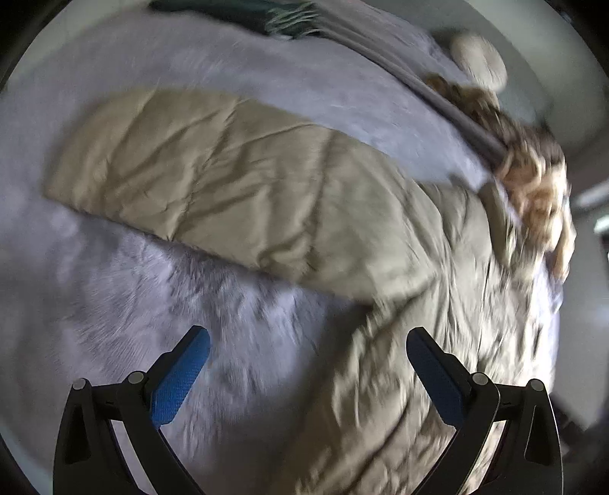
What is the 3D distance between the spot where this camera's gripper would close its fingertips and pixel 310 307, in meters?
0.045

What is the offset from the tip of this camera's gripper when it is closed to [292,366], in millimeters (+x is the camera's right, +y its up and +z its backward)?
(-10, -43, -28)

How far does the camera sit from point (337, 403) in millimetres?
151

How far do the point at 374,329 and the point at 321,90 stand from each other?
11.15 inches

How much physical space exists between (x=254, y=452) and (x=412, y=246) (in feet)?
0.706

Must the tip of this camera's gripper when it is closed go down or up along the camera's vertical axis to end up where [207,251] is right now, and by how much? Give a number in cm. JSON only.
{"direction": "up", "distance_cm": 3.9}

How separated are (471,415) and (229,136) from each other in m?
0.211

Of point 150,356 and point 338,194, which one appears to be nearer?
point 150,356

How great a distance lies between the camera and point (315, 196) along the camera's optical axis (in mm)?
172

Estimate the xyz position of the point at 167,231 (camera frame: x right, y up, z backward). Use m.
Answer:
(-0.091, 0.018, -0.135)

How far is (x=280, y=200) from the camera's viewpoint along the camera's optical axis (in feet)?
0.532

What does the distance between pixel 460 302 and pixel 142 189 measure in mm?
320

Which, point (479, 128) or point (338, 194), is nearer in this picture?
point (338, 194)

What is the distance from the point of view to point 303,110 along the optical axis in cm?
21.8

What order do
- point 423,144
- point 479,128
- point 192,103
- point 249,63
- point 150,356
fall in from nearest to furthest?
point 150,356
point 192,103
point 249,63
point 423,144
point 479,128

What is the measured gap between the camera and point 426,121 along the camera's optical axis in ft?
1.154

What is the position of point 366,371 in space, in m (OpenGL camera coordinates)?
(0.048, -0.089, -0.167)

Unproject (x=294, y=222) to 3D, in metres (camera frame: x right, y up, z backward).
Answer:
(-0.008, 0.025, -0.162)

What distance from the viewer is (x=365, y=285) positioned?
0.167 meters

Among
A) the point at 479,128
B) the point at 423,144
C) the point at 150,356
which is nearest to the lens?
the point at 150,356

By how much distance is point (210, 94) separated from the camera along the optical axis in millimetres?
160

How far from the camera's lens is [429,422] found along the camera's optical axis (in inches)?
6.28

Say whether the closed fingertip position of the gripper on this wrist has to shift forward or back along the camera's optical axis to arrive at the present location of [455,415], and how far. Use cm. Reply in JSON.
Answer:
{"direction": "back", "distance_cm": 7.6}

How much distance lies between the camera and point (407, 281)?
185 millimetres

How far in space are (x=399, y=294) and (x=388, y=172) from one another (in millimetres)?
119

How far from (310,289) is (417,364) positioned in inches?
4.09
